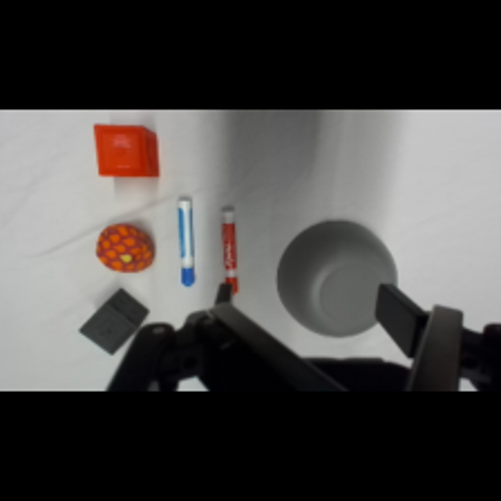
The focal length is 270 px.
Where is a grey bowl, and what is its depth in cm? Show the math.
Position in the image: (329, 278)
Opposite edges: (308, 328), (361, 227)
Apparent size = √((361 - 308)² + (328 - 227)²) = 114 px
Real size ≈ 16.1 cm
Distance = focal length × real size / apparent size = 270 × 16.1 / 114 = 38.1 cm
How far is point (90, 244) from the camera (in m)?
0.383
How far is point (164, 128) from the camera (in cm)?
35.3
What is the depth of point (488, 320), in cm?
44.6
